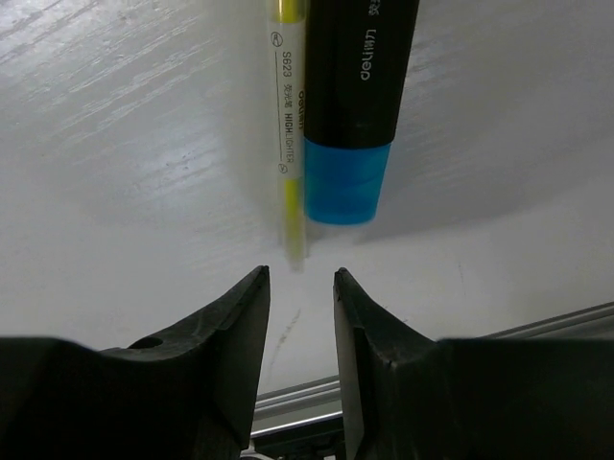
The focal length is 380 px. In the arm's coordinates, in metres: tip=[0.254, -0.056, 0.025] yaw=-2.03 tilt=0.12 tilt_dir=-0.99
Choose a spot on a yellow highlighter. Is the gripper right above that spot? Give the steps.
Yellow highlighter: at (280, 19)
Going straight down, the gripper lands at: (299, 245)
Offset right in the picture ≈ -0.002 m
Offset up in the picture ≈ 0.090 m
Picture right, in the arm's axes = (cos(yaw), sin(yaw)) = (cos(-2.03), sin(-2.03)) = (-0.443, -0.896)
Picture up, in the arm's axes = (-sin(yaw), cos(yaw)) = (0.896, -0.443)
Move = offset right * picture right + offset up * picture up = -0.002 * (-0.443, -0.896) + 0.090 * (0.896, -0.443) = (0.082, -0.038) m
Goal = tip + move = (0.254, -0.056) + (0.082, -0.038) = (0.336, -0.094) m
Length of the move = sqrt(0.082^2 + (-0.038)^2) = 0.090 m
Lined up (within 0.02 m)? 0.090 >= 0.02, so no
